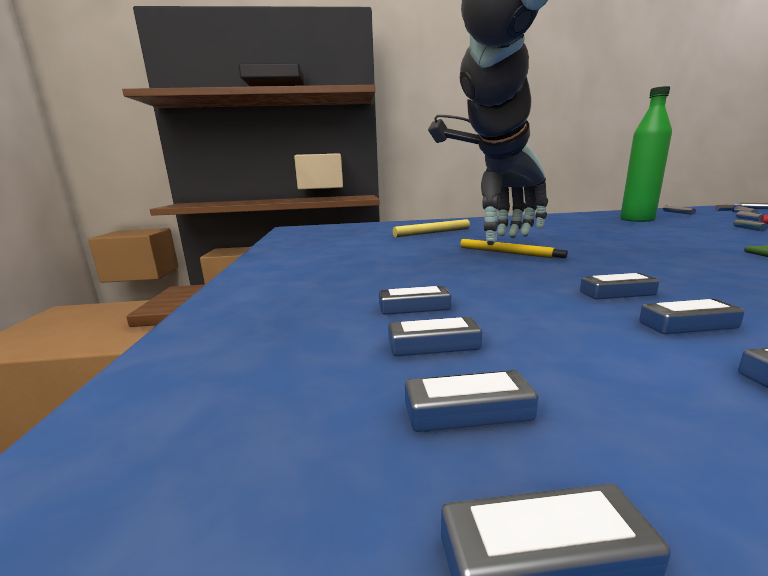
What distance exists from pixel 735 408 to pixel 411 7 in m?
1.91

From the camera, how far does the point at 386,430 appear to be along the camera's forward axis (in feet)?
0.66

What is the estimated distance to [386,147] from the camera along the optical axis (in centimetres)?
176.9

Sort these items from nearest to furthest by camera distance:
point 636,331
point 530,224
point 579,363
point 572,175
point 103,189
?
point 579,363 < point 636,331 < point 530,224 < point 103,189 < point 572,175

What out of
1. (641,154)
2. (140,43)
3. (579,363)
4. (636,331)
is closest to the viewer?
(579,363)

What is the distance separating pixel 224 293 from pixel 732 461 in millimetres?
452

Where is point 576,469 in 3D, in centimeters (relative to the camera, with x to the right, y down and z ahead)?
(8.9, 8.4, 17.1)

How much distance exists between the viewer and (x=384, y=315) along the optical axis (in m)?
0.36

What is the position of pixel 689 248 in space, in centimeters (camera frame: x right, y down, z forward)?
(48.2, -6.2, 57.9)

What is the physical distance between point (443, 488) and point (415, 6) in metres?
1.96

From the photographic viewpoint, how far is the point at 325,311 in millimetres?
374

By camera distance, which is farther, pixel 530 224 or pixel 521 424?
pixel 530 224

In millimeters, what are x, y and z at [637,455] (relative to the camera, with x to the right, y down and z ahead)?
(122, 81, 177)

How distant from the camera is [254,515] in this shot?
15.3cm

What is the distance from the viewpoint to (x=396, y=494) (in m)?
0.16

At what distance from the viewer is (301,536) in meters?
0.14

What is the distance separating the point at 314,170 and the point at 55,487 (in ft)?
4.58

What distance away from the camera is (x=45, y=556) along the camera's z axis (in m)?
0.14

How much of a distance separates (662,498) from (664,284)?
344 millimetres

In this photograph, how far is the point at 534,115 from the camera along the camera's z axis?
5.888ft

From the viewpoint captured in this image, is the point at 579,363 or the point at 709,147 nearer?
the point at 579,363

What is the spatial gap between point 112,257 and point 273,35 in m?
1.15

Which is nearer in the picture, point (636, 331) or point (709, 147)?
point (636, 331)
